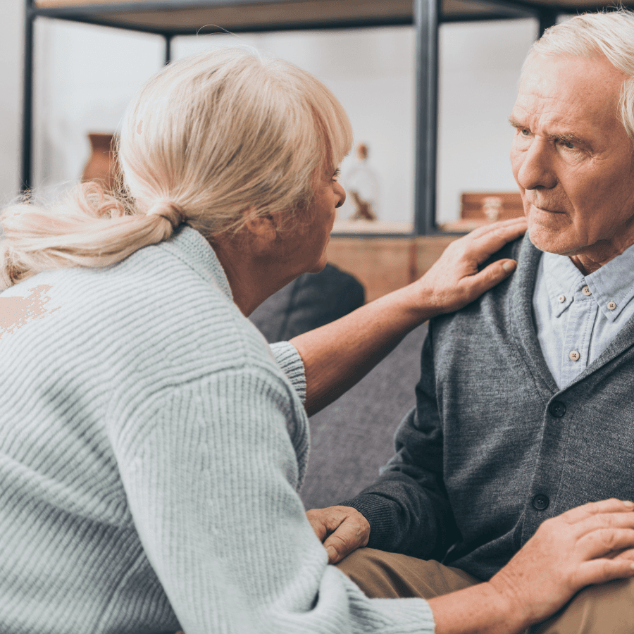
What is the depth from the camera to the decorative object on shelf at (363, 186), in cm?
281.2
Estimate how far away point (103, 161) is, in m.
2.859
